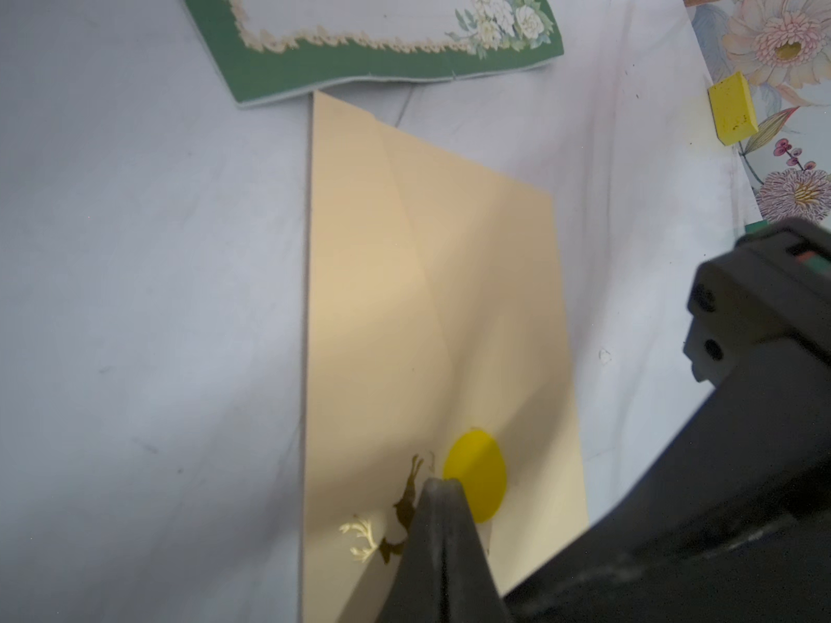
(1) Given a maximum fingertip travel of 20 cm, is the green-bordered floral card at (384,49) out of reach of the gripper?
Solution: No
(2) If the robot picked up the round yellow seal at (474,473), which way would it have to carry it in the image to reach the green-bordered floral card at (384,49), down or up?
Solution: Up
